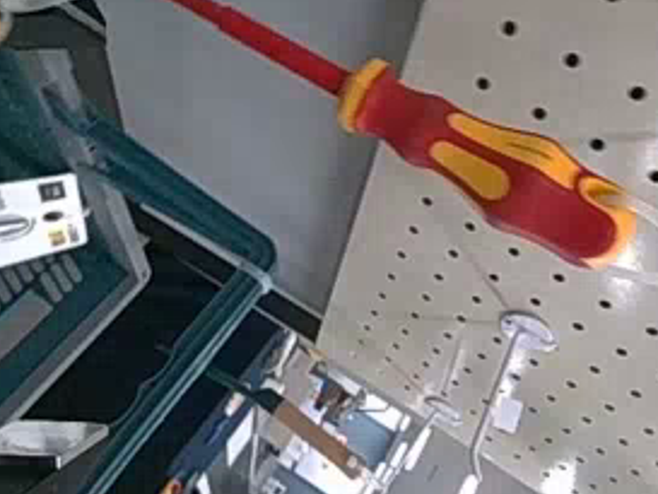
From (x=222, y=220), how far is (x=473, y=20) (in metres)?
0.140

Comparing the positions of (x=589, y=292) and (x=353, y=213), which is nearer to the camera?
(x=589, y=292)

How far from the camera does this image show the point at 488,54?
22.5 centimetres

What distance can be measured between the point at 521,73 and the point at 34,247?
288 millimetres

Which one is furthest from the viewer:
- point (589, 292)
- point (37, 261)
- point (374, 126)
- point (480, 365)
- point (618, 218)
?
point (480, 365)

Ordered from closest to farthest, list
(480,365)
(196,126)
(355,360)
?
(480,365) → (196,126) → (355,360)

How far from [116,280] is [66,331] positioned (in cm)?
4.5

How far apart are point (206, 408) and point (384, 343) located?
1.227 meters

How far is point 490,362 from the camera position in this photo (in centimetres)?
38.5

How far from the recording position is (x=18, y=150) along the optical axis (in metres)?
0.313

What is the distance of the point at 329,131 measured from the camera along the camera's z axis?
1.167 ft

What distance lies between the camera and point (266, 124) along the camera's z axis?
1.272 feet

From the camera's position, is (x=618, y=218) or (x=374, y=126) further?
(x=374, y=126)

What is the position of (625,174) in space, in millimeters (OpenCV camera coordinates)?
(134, -33, 227)

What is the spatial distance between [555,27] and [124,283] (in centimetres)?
31.1

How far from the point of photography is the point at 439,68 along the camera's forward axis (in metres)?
0.243

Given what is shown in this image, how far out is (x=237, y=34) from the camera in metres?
0.185

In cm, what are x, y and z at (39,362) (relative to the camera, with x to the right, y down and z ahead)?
(-18.4, 7.4, 34.5)

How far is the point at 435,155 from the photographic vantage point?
16.3 cm

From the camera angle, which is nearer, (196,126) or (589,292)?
(589,292)

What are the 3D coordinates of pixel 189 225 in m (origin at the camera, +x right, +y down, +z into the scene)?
(-0.063, -0.010, 0.241)

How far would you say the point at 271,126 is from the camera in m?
0.387

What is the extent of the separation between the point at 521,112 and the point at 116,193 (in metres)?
0.218
